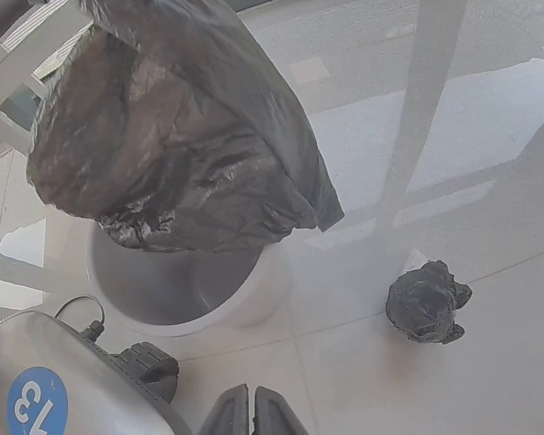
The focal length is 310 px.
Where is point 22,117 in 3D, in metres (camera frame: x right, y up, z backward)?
(-0.802, 0.337, -0.782)

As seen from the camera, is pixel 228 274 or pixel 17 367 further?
pixel 228 274

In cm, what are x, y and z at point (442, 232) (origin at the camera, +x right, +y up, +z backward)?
(28.2, -2.3, -46.9)

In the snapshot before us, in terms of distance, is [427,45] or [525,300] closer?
[525,300]

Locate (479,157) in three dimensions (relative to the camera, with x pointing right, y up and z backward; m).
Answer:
(0.386, 0.113, -0.504)

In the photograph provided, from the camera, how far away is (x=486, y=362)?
0.378 meters

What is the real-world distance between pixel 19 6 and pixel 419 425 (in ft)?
2.453

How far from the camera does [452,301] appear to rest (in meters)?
0.302

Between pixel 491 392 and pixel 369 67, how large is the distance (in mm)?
663

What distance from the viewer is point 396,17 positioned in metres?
0.691

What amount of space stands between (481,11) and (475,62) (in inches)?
9.55

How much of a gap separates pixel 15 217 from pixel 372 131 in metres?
0.958

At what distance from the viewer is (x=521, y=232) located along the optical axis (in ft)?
1.433

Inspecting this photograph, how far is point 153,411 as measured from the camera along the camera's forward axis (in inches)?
9.98

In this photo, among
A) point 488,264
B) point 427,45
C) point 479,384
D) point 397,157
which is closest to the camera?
point 479,384

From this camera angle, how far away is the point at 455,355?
0.394 meters

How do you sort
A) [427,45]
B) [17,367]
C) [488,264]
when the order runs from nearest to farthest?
[17,367], [488,264], [427,45]

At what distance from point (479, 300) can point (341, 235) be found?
0.245 meters

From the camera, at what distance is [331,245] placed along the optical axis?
0.503m

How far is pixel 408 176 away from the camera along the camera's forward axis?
0.521m

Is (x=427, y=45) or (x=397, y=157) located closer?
(x=397, y=157)

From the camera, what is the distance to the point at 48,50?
0.999 ft

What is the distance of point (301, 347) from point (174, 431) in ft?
0.799
